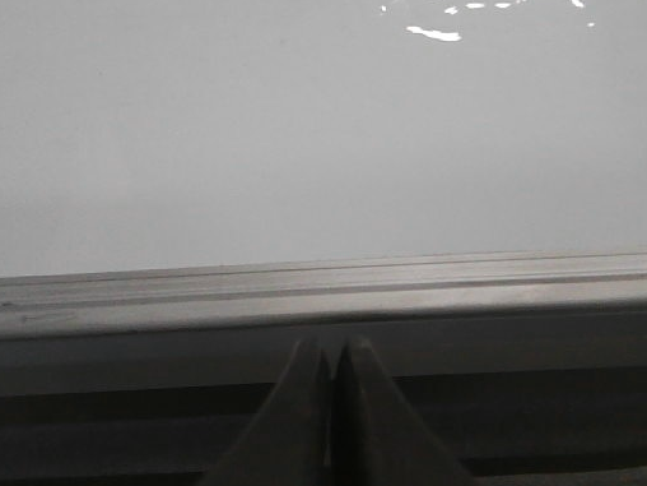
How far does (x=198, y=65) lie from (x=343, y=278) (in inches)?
3.43

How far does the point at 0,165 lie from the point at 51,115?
0.076ft

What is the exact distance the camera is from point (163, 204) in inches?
8.22

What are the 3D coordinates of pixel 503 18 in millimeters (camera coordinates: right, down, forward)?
(61, -76, 210)

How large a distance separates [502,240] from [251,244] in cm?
8.3

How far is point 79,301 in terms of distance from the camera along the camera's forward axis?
20.1 cm

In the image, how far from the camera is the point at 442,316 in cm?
19.5

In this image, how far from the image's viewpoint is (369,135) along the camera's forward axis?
0.209m

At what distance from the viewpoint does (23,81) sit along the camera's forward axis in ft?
0.695

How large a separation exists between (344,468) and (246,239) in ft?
0.395

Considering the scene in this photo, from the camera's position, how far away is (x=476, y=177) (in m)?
0.207

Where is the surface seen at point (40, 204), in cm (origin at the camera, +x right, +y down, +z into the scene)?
(-9.3, -1.3, 21.0)

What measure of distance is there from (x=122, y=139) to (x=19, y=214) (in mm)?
41

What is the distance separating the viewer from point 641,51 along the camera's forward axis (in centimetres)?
20.7

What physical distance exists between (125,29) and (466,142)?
12.2 centimetres

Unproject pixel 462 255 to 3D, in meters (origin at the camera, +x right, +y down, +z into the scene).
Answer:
(0.046, 0.004, 0.206)

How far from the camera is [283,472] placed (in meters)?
0.074

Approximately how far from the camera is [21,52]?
212 millimetres
